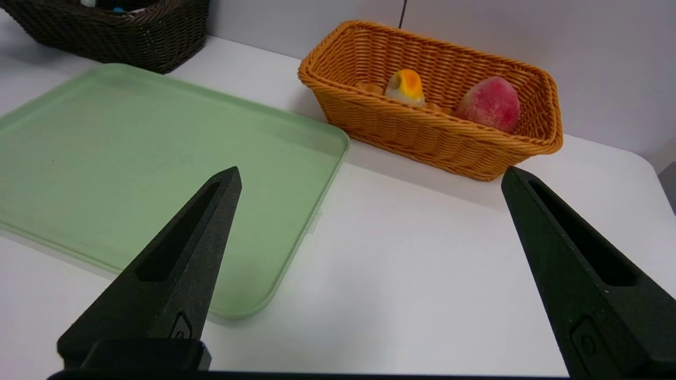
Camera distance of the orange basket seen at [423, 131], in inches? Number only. 14.9
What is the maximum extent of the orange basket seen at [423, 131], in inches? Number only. 11.4
